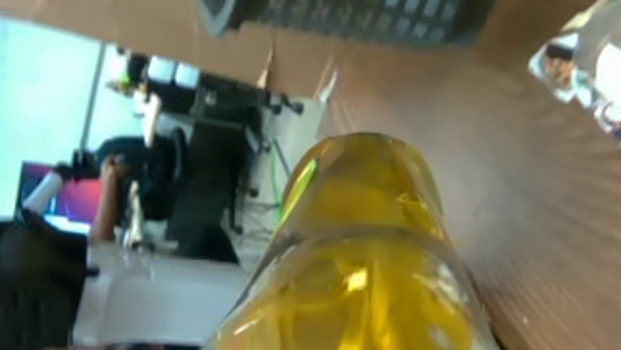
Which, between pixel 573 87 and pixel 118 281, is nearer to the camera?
pixel 118 281

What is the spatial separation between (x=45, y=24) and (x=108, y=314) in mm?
590

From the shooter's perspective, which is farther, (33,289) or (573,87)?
(573,87)

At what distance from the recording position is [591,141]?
1.632ft

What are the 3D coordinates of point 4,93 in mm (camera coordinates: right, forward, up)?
(-2036, 4302, 548)

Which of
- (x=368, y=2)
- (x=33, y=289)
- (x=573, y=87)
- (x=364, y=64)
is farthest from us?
(x=364, y=64)

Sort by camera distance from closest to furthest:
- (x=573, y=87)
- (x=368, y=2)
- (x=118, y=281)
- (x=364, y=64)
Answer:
(x=118, y=281) → (x=573, y=87) → (x=368, y=2) → (x=364, y=64)

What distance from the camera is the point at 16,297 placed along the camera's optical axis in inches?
16.12

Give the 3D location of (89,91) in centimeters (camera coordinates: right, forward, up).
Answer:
(-153.5, 446.2, 58.5)

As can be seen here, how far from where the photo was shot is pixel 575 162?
50.9cm

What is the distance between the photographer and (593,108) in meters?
0.47

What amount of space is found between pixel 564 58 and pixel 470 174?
18.1cm

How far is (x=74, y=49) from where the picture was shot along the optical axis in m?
4.33

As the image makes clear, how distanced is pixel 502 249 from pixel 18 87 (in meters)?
4.35

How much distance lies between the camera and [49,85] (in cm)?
437.3

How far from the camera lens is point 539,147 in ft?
1.81

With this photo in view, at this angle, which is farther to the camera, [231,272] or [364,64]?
[364,64]

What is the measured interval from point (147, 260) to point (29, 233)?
81 millimetres

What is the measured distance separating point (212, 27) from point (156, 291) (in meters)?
0.27

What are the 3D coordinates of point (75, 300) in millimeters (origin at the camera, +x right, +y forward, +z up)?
(-156, 428, -84)

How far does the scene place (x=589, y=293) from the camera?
0.47 metres

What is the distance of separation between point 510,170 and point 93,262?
1.230 feet

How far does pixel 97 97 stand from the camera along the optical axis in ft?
14.71
